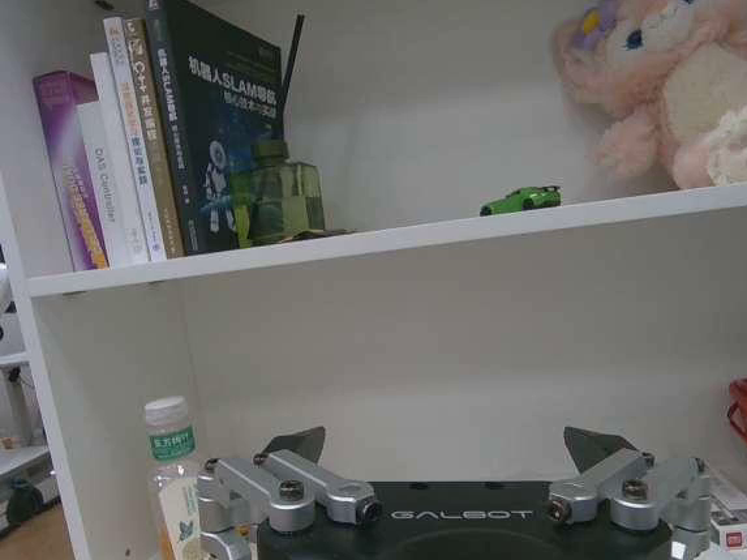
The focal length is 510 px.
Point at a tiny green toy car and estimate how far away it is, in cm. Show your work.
Position in the image: (545, 197)
Edges: (488, 204), (560, 194)
Apparent span = sqrt((560 - 488)**2 + (204 - 194)**2) = 73 px
Real span ~ 7.0 cm
Distance from the camera = focal length * real span / apparent span = 510 * 7.0 / 73 = 48.9 cm
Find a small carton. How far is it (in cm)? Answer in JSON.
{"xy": [743, 526], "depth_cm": 49.5}
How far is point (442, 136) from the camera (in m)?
0.648
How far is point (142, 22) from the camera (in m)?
0.490
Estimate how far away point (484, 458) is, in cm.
70.3
